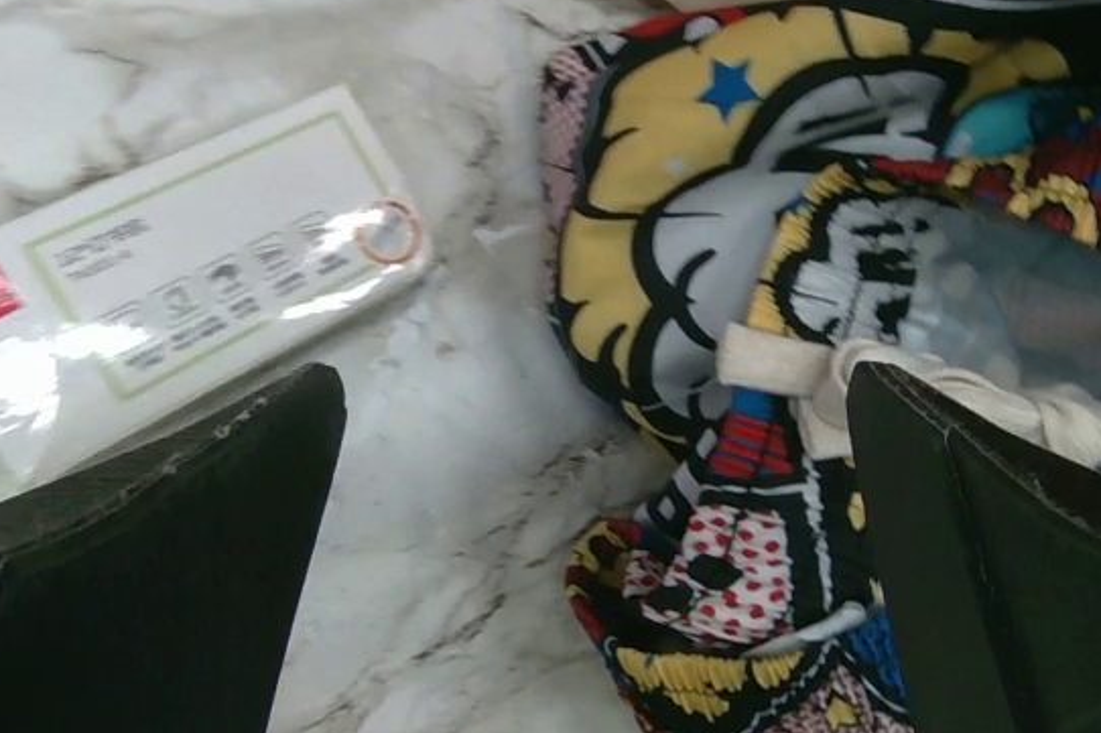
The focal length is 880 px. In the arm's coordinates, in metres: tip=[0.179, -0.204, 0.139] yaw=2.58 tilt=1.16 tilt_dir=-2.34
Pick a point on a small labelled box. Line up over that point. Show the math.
Small labelled box: pixel (157, 285)
Where the gripper would land: (425, 428)
Error right in the image ≈ -0.073 m
Error up in the image ≈ 0.028 m
Image right, in the arm's axes = (cos(yaw), sin(yaw)) = (cos(2.58), sin(2.58)) = (-0.846, 0.533)
Image up, in the arm's axes = (-sin(yaw), cos(yaw)) = (-0.533, -0.846)
Move = error right × image right + error up × image up = -0.073 × (-0.846, 0.533) + 0.028 × (-0.533, -0.846) = (0.047, -0.063) m
Goal = tip + move = (0.179, -0.204) + (0.047, -0.063) = (0.226, -0.267) m
Distance to move = √(0.047² + (-0.063)²) = 0.079 m
Lined up to begin with (within 0.02 m)? 0.079 ≥ 0.02, so no
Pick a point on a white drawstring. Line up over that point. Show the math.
White drawstring: pixel (1075, 425)
Where the gripper would land: (425, 428)
Error right in the image ≈ 0.114 m
Error up in the image ≈ -0.004 m
Image right, in the arm's axes = (cos(yaw), sin(yaw)) = (cos(2.58), sin(2.58)) = (-0.846, 0.533)
Image up, in the arm's axes = (-sin(yaw), cos(yaw)) = (-0.533, -0.846)
Move = error right × image right + error up × image up = 0.114 × (-0.846, 0.533) + (-0.004) × (-0.533, -0.846) = (-0.094, 0.064) m
Goal = tip + move = (0.179, -0.204) + (-0.094, 0.064) = (0.085, -0.140) m
Distance to move = √((-0.094)² + 0.064²) = 0.114 m
Lined up to begin with (within 0.02 m)? 0.114 ≥ 0.02, so no
